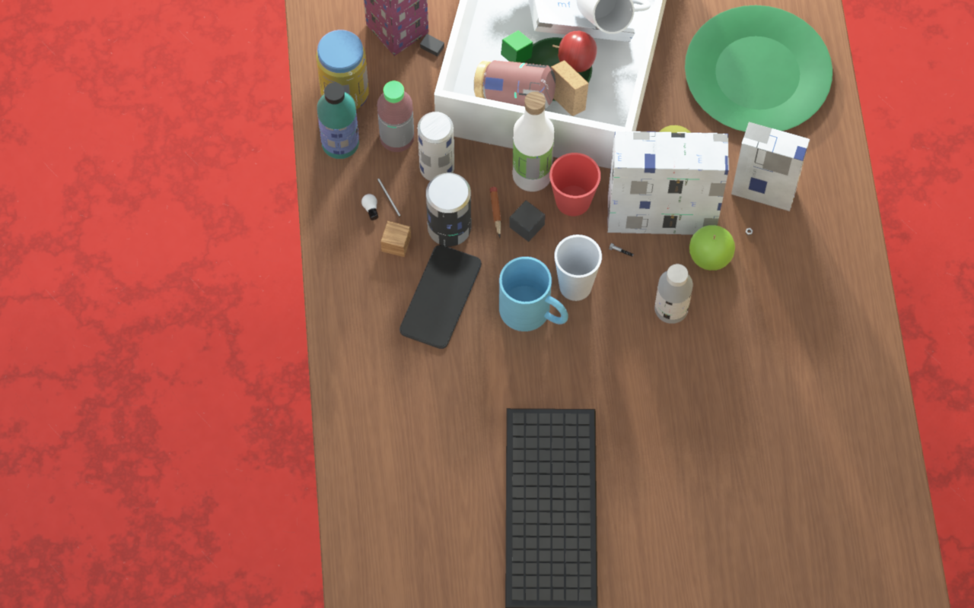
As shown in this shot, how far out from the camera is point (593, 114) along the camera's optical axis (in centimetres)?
361.9

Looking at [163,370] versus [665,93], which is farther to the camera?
[163,370]

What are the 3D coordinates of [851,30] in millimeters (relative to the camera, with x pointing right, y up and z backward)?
(738, 556, -4740)

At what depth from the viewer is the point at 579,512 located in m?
3.34

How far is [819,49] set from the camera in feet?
11.98

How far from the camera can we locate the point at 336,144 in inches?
139.59

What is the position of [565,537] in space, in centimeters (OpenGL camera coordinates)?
(11.2, -33.3, -332.6)

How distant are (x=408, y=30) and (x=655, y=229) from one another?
501mm

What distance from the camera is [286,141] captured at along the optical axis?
4634mm

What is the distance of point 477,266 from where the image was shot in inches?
138.06

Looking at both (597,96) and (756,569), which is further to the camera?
(597,96)

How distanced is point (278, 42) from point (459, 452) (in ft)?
5.17

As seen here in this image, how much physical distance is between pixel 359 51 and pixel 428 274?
352 millimetres

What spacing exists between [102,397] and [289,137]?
0.65 m

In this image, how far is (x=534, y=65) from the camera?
353.0cm

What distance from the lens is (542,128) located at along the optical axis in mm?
3418

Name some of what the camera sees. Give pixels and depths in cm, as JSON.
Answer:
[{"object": "jar", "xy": [513, 81], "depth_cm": 352.0}, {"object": "mug", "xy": [611, 13], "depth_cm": 361.3}]

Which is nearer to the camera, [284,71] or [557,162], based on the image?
[557,162]
